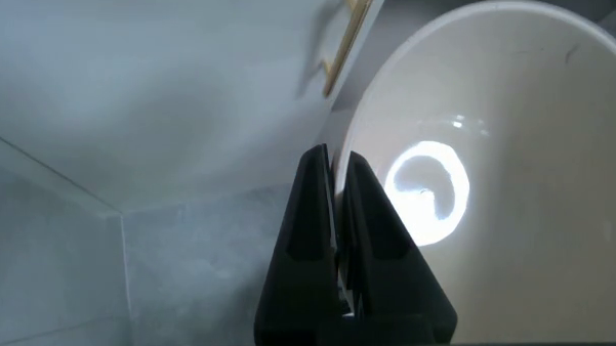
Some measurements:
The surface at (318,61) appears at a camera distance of 29.8 cm.
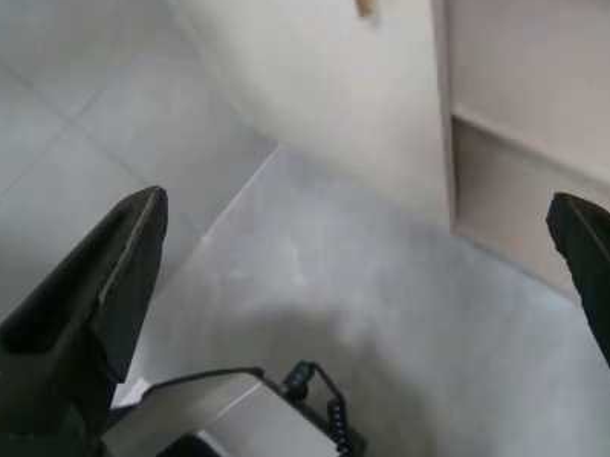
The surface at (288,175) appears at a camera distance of 98.3 cm.
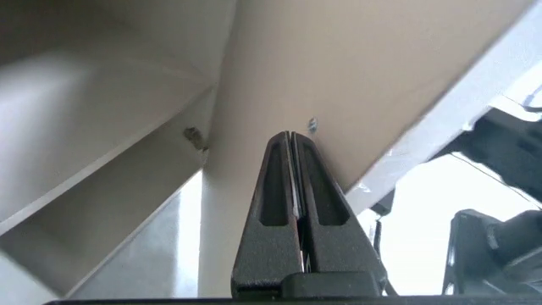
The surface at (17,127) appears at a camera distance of 30.9 cm.
